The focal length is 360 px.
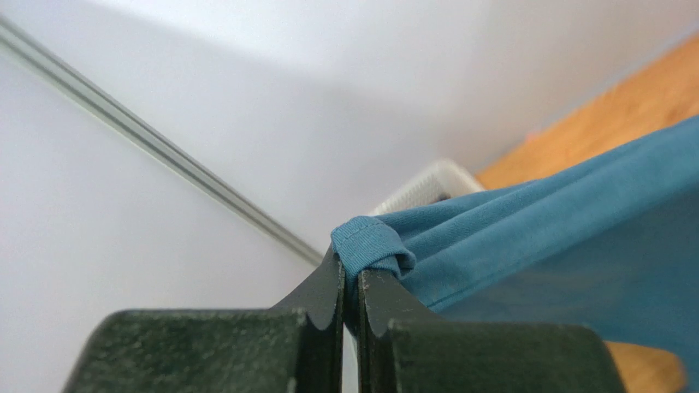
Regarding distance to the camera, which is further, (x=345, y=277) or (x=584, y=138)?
(x=584, y=138)

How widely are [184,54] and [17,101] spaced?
0.230 m

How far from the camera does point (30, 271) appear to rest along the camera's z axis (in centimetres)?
37.0

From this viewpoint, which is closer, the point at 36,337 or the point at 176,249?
the point at 36,337

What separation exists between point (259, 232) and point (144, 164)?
27.8cm

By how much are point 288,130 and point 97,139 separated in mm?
312

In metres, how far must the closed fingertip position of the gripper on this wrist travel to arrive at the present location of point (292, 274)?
0.703

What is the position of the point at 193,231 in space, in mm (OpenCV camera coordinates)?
(-283, 54, 619)

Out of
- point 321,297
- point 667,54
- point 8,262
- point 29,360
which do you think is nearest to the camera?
point 321,297

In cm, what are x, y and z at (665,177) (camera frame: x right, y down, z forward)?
(13.9, -1.0, 15.6)

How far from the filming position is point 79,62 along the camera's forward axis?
0.552 metres

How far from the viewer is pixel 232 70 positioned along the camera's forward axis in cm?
60.8

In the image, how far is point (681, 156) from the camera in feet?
0.509

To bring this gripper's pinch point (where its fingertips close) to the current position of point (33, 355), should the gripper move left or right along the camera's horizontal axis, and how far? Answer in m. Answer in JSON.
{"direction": "left", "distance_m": 0.304}

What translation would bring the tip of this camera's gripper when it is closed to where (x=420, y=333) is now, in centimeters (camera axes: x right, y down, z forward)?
(0.7, -0.7, -11.7)

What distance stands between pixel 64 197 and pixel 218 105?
28.2 centimetres

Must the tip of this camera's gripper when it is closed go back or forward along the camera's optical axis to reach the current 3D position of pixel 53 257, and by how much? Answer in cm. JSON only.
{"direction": "forward", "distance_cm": 24.7}

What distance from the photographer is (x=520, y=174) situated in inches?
31.60

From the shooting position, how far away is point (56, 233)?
414mm

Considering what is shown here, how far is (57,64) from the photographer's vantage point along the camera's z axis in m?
0.540

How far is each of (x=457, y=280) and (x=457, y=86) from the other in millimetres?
645

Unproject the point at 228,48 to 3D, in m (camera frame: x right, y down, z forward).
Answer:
(-0.209, -0.251, 0.584)

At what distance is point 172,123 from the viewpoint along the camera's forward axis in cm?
64.1

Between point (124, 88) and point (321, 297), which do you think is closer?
point (321, 297)

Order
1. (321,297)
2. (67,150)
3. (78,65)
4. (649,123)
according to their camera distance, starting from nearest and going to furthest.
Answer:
1. (321,297)
2. (67,150)
3. (78,65)
4. (649,123)

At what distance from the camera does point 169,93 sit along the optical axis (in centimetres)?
60.8

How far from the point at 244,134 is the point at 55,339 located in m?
0.433
